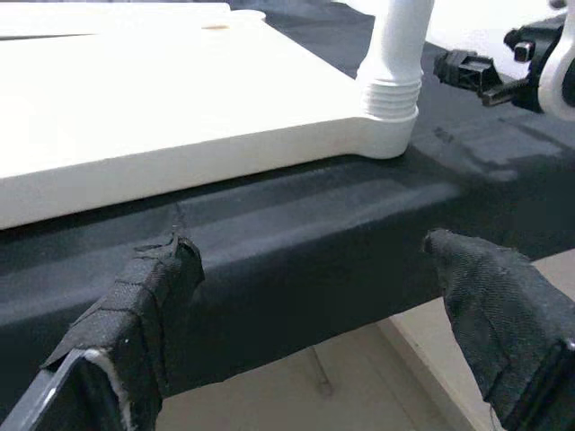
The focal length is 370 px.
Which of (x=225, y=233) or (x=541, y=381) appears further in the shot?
(x=225, y=233)

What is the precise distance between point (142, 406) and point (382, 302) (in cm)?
19.4

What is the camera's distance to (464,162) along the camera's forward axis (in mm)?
267

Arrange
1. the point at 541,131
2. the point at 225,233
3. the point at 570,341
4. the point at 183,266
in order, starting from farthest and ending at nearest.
the point at 541,131 > the point at 225,233 > the point at 183,266 > the point at 570,341

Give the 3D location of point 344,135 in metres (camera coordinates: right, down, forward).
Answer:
(0.040, -0.055, 0.256)

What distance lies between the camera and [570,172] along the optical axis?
27.0cm

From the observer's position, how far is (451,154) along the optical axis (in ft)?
0.902

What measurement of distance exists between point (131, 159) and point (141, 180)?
0.014m

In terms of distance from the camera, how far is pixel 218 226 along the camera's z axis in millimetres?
203

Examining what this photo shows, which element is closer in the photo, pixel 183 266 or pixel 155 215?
pixel 183 266

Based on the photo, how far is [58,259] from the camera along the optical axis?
18.0 centimetres

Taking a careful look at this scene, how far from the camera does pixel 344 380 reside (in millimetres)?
816

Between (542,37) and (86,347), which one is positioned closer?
(86,347)

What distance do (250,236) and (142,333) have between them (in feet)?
0.425

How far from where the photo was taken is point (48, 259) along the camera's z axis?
0.590 feet

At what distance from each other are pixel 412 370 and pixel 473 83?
744 mm

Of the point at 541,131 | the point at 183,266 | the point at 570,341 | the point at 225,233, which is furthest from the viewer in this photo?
the point at 541,131

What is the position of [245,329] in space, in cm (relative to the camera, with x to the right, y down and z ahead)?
(-2.3, 6.3, 19.7)

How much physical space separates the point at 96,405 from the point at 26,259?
0.153 meters

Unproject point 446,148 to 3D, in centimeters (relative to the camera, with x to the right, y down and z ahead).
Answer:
(12.3, -5.1, 28.2)

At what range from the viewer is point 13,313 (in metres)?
0.155

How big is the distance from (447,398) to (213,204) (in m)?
0.774

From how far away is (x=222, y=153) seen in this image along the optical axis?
0.226 m
